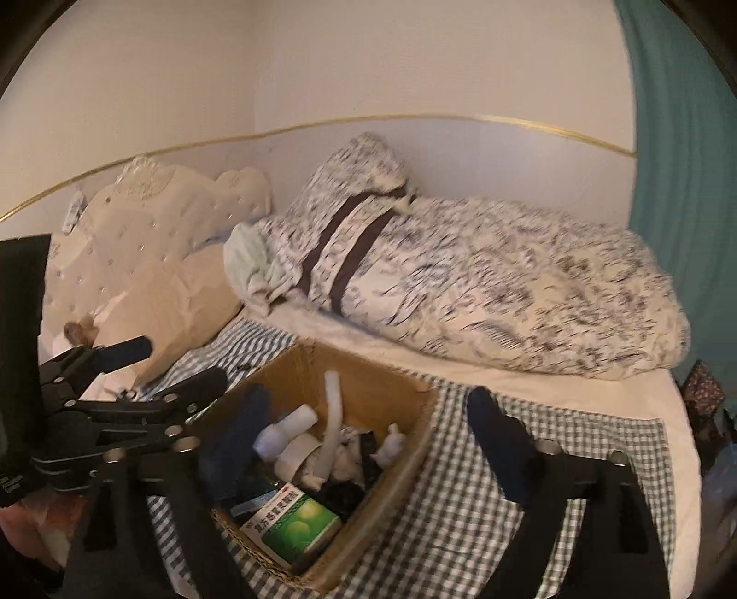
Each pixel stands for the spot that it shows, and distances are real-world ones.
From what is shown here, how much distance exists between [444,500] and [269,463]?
25.2 cm

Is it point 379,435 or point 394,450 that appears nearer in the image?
point 394,450

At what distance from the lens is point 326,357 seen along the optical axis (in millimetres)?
426

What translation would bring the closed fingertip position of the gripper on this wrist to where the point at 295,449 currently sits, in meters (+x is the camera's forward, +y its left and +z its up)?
(0.201, 0.095, -0.145)

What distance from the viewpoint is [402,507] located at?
0.323 meters

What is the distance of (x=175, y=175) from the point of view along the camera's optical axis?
3.545 feet

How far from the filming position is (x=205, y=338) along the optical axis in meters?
0.637

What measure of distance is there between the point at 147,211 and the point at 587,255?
66.98 inches

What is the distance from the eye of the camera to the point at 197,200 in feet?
3.964

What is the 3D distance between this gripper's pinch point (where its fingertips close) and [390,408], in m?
0.285

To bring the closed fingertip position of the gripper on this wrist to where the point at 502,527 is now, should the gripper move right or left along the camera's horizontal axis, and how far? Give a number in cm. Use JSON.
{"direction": "right", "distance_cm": 18.4}

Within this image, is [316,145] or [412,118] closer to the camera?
[412,118]

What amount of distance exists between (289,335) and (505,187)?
1016mm

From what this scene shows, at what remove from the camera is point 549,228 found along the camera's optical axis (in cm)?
64.4

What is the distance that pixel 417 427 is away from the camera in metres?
0.285

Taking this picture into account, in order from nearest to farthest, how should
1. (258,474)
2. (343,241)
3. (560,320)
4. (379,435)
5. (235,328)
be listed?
(258,474) → (379,435) → (560,320) → (343,241) → (235,328)

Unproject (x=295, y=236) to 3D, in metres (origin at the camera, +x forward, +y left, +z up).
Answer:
(0.711, 0.188, 0.191)

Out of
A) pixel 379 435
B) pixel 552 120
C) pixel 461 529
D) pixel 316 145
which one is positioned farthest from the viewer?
pixel 316 145

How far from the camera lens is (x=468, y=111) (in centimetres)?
93.0

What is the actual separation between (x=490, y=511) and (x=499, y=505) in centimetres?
1.7

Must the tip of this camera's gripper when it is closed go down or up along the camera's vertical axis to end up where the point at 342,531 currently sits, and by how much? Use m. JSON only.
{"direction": "down", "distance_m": 0.151}

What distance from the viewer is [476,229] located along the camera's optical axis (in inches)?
25.89

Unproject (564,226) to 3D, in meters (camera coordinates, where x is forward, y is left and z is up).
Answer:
(0.646, -0.559, 0.237)

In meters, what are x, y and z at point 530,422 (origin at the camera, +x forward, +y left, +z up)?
(0.424, -0.293, -0.204)

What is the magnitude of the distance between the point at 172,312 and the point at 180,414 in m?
0.648

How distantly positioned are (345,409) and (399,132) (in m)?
1.194

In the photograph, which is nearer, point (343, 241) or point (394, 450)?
point (394, 450)
